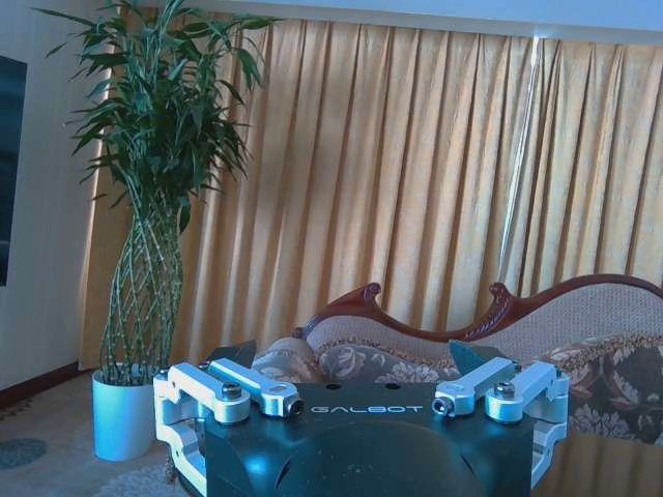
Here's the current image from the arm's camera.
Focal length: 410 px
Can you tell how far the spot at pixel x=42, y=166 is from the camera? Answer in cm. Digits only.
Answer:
214.6
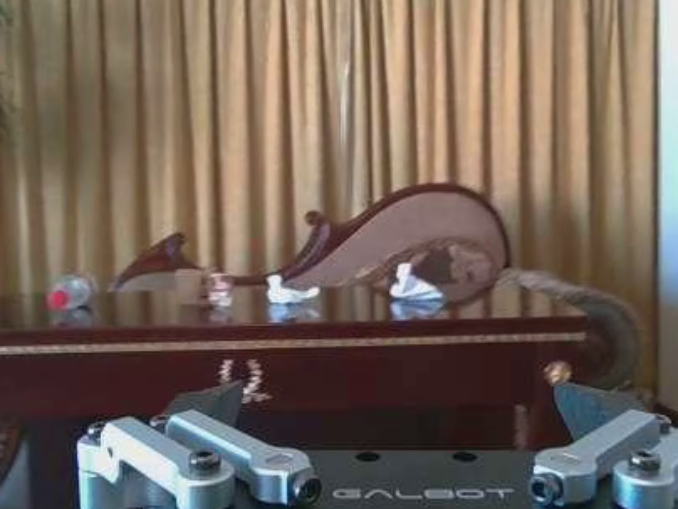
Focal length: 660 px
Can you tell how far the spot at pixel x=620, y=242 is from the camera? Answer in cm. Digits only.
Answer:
328.8
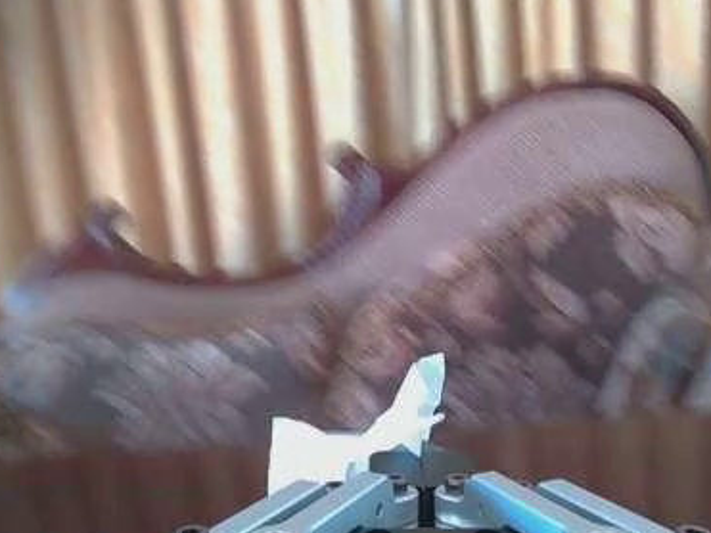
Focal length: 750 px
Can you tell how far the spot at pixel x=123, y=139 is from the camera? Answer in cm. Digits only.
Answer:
224.2
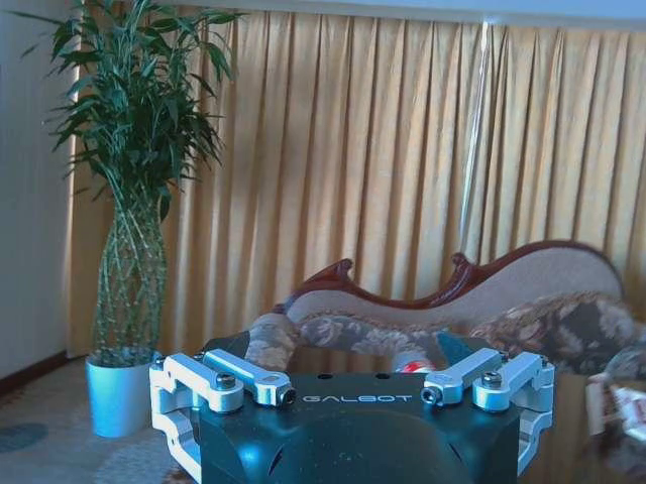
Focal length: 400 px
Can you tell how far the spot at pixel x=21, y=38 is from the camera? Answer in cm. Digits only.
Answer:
209.1
